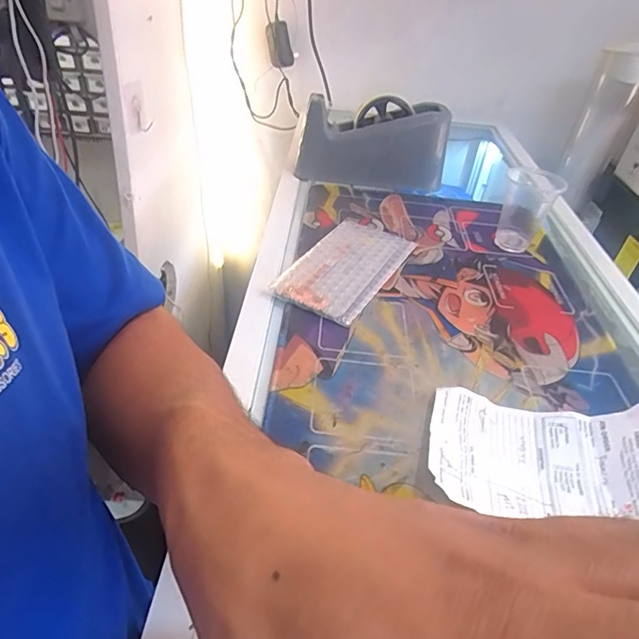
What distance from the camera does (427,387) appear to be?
0.358 m

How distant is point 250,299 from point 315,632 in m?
0.355

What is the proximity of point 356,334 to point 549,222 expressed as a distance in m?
0.376

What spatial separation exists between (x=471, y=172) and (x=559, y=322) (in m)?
0.622

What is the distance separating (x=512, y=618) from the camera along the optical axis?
85mm

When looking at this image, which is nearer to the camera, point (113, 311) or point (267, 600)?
point (267, 600)

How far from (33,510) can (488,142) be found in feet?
3.018

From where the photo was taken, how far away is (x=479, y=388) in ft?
1.182

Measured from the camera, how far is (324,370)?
0.367 metres

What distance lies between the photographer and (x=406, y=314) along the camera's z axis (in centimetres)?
42.7

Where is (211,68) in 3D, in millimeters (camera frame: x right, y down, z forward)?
(-209, -484, 897)

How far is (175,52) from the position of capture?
705mm

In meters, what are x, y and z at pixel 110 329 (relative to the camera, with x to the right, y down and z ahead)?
(-0.130, 0.006, 0.289)

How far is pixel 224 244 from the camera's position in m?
1.108

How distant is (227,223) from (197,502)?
0.987m

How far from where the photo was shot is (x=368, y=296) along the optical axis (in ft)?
1.404

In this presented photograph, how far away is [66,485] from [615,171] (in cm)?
97.0

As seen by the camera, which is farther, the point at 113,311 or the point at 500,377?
the point at 500,377

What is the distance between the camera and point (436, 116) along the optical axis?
0.599 metres

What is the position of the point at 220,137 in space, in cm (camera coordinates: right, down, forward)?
(-20.2, -37.2, 94.8)

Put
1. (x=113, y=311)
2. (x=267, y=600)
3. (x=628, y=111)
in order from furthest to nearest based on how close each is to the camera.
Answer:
(x=628, y=111) → (x=113, y=311) → (x=267, y=600)

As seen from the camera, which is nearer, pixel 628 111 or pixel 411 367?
pixel 411 367

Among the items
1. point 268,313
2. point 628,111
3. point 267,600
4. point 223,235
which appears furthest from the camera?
point 223,235
